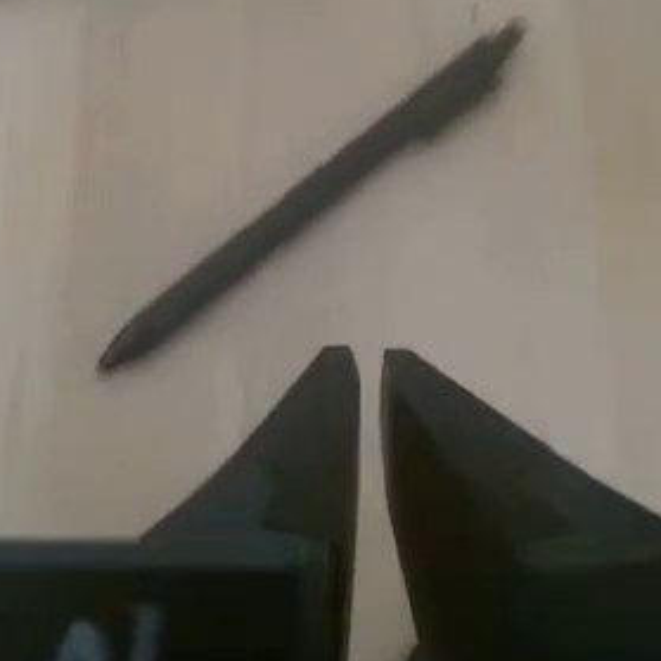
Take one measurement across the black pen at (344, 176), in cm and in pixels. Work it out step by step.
Physical size ≈ 15.3 cm
Opposite edges: (101, 370), (522, 35)
Size in pixels = sqrt((522 - 101)^2 + (370 - 35)^2) = 538 px
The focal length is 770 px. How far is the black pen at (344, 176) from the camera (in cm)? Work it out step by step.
Distance = focal length * physical size / size in pixels = 770 * 15.3 / 538 = 21.9 cm
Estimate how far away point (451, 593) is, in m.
0.074
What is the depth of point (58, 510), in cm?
19.2
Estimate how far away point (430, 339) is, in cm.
20.2
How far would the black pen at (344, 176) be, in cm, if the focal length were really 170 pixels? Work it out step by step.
Distance = focal length * physical size / size in pixels = 170 * 15.3 / 538 = 4.8 cm
